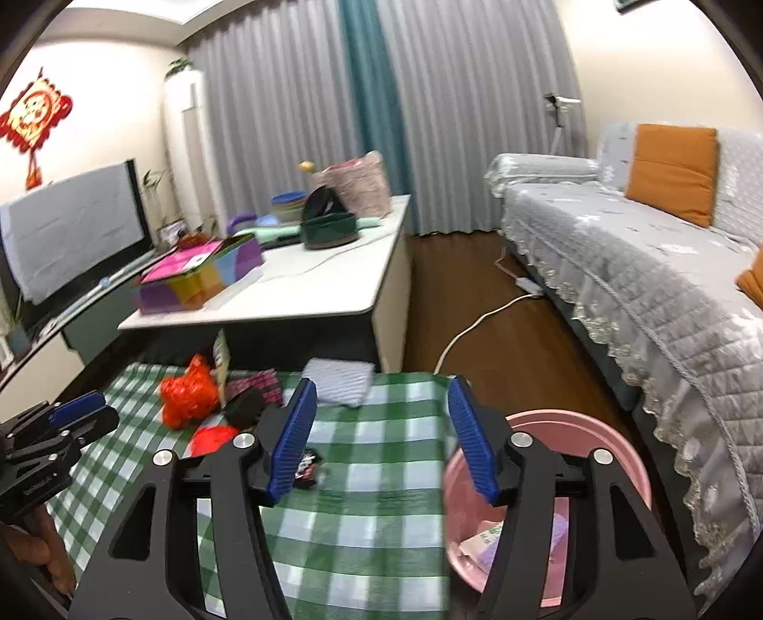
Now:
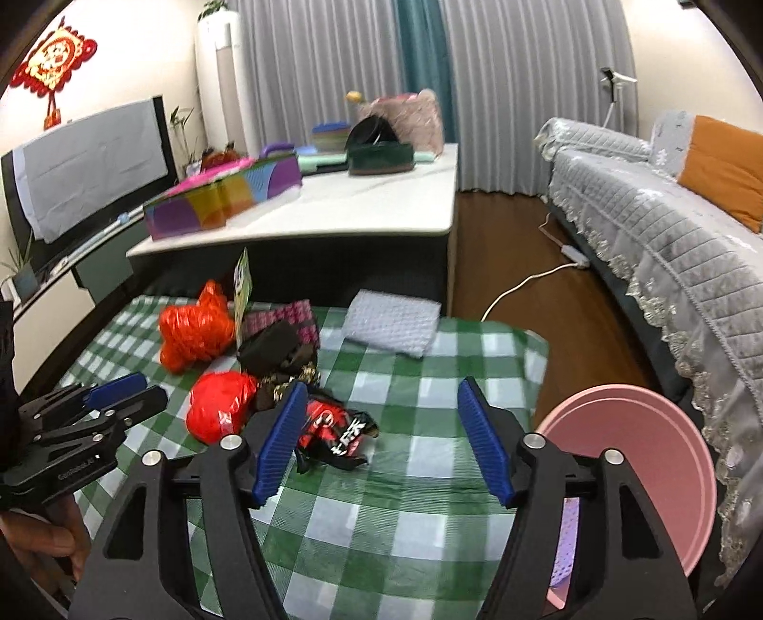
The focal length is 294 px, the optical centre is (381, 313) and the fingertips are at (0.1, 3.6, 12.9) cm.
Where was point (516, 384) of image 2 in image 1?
[432, 421]
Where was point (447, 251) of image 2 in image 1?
[372, 323]
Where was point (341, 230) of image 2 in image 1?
[291, 313]
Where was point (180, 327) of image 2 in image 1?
[177, 394]
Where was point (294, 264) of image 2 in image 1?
[260, 340]
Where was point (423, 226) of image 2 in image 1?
[352, 306]
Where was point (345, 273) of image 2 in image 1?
[300, 341]
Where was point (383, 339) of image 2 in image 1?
[329, 395]
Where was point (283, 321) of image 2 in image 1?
[255, 386]
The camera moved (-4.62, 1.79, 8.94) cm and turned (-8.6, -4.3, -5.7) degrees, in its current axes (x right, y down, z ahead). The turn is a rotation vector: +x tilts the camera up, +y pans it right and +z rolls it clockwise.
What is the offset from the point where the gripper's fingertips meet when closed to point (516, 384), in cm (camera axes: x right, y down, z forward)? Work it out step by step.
Same point in image 1: (432, 421)
Lens distortion: too large to triangulate
Depth by eye ≈ 22.7 cm
Right of the camera ≈ 11.6 cm
Down from the camera ≈ 6.1 cm
From the fingertips = (right, down, depth) − fingertips = (11.6, 6.1, 22.7) − (0.1, 3.6, 12.9) = (11.5, 2.5, 9.8) cm
Between the fingers? no
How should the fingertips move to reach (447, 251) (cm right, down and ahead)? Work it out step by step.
Same point in image 1: (372, 323)
Lens distortion: small
With the camera's turn undone = (372, 323) rotated by (8.6, 4.3, 5.7) degrees = (395, 279)
Shift in x = 395 − 447 = -52 px
Pixels from centre = 395 − 381 = 14 px
Depth = (focal length × move right − pixels from centre × move ahead) ÷ shift = (294 × (-4.62) − 14 × 8.94) ÷ (-52) = (-1358.28 − 125.16) ÷ (-52) = -1483.44 ÷ (-52) = 28.5 cm
Right of the camera ≈ 6.6 cm
Down from the camera ≈ -6.2 cm
From the fingertips = (right, down, depth) − fingertips = (6.6, -6.2, 28.5) − (0.1, 3.6, 12.9) = (6.5, -9.8, 15.6) cm
Between the fingers? no
